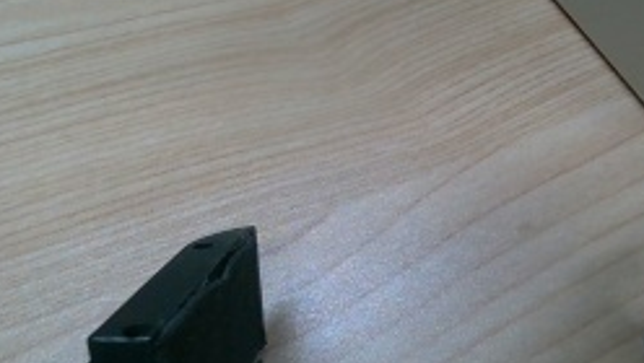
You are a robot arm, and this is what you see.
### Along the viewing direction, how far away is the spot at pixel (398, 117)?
The distance between the lens and the spot at pixel (398, 117) is 132 millimeters.

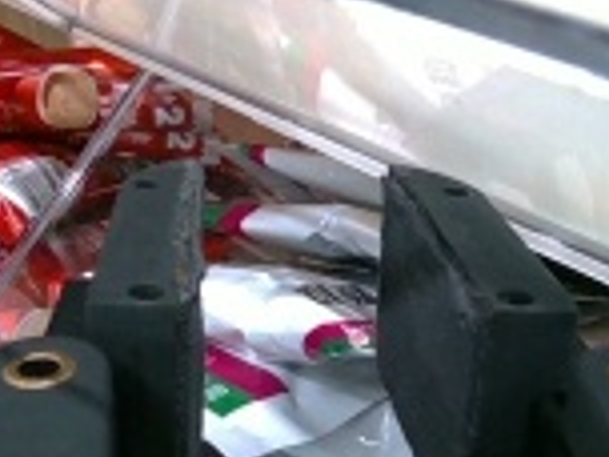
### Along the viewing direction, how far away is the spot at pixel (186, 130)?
The distance between the lens and the spot at pixel (186, 130) is 203 millimeters.

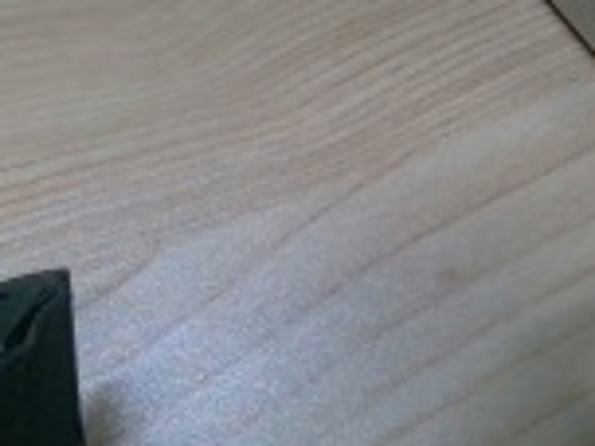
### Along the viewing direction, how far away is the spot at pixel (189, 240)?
The distance between the lens and the spot at pixel (189, 240) is 121 millimeters.

